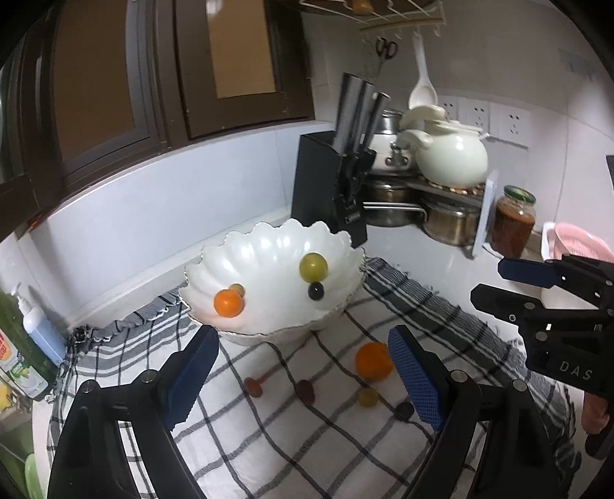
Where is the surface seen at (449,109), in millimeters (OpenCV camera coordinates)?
(353, -352, 444)

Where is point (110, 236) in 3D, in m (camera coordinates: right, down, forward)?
(-0.348, -0.028, 0.319)

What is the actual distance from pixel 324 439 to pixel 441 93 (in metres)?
0.71

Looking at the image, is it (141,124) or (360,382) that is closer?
(360,382)

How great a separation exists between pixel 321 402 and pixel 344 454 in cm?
6.7

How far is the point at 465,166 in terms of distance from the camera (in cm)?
34.4

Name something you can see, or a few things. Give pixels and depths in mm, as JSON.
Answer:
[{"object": "white scalloped bowl", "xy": [267, 247], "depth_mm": 455}, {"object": "dark grape", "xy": [316, 290], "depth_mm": 345}, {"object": "black knife block", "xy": [330, 192], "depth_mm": 403}, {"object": "small tan fruit", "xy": [237, 288], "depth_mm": 365}, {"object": "green grape", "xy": [313, 267], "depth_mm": 373}, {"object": "checked cloth", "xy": [306, 446], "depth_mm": 177}]

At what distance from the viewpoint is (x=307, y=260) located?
37.7 centimetres

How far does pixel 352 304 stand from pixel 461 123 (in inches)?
20.13

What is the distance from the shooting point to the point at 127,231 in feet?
1.12

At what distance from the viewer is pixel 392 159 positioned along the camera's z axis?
1.541 ft

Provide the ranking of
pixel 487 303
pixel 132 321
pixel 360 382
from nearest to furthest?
pixel 487 303 → pixel 360 382 → pixel 132 321

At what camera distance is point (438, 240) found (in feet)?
1.54

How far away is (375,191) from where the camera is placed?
0.51 metres

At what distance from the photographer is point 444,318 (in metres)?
0.29

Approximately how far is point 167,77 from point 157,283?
0.42 metres

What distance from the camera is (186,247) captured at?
17.13 inches

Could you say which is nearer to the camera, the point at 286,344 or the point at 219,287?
the point at 286,344
